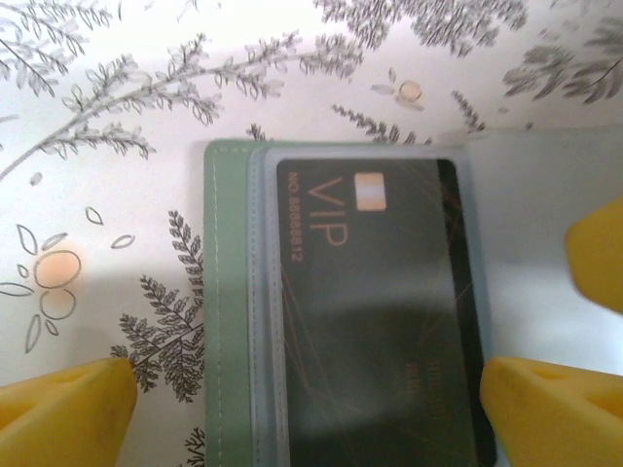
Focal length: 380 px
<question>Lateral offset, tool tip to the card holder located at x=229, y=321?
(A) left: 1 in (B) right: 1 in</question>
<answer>(A) left: 1 in</answer>
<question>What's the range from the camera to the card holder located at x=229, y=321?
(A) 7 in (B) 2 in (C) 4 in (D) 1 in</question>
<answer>(C) 4 in</answer>
